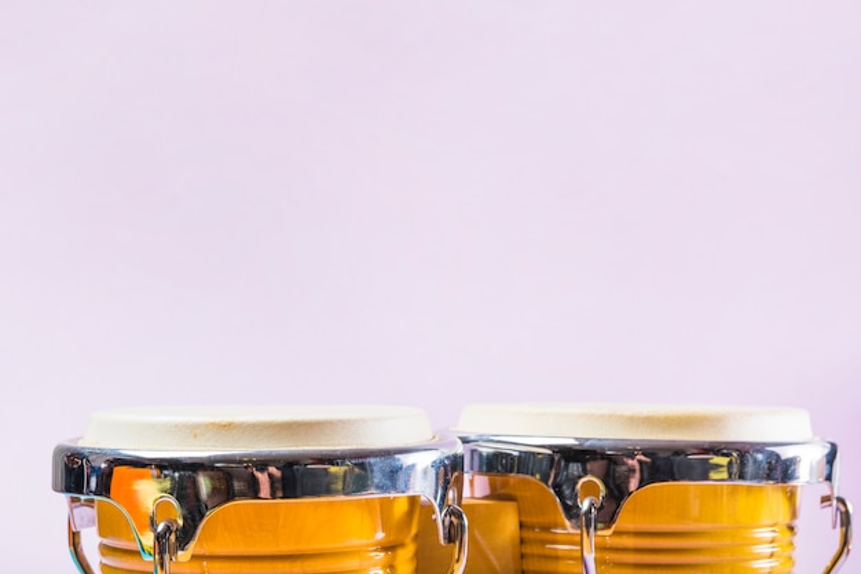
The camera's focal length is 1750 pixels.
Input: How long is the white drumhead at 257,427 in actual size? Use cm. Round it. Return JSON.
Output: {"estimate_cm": 17}
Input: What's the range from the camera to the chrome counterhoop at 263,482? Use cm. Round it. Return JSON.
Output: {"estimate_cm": 84}
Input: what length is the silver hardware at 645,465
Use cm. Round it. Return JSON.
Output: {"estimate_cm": 21}
